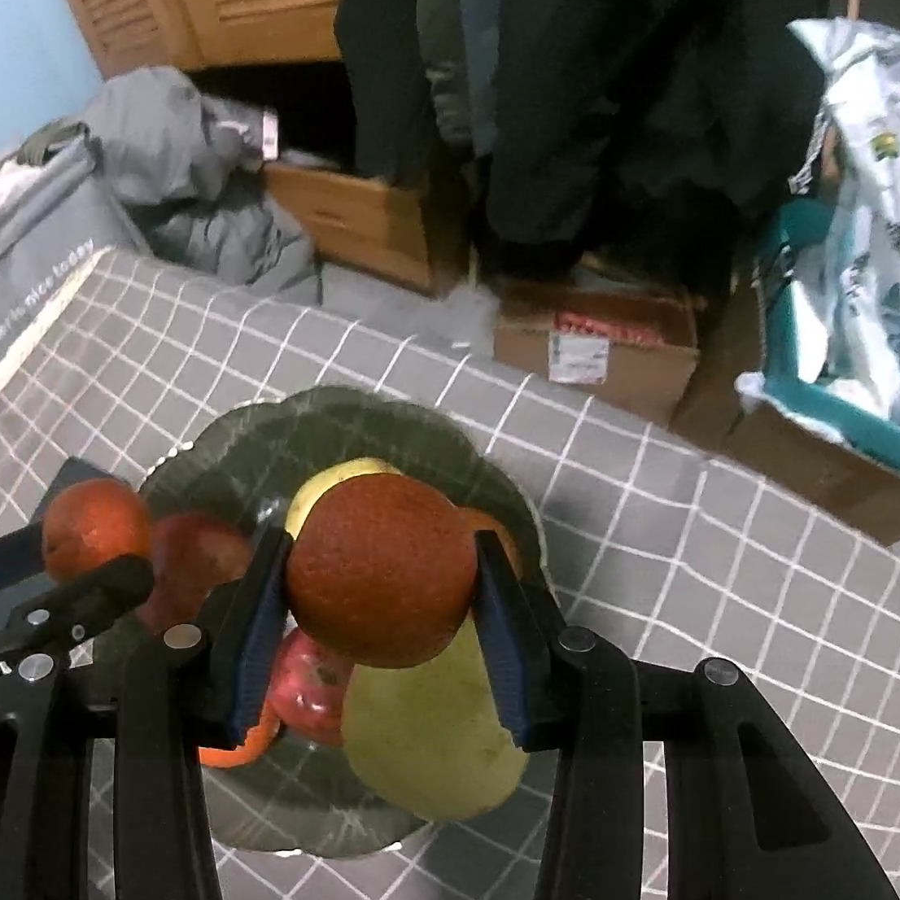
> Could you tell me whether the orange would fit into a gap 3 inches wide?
yep
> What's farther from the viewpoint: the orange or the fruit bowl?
fruit bowl
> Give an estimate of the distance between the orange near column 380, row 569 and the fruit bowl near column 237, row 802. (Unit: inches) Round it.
9
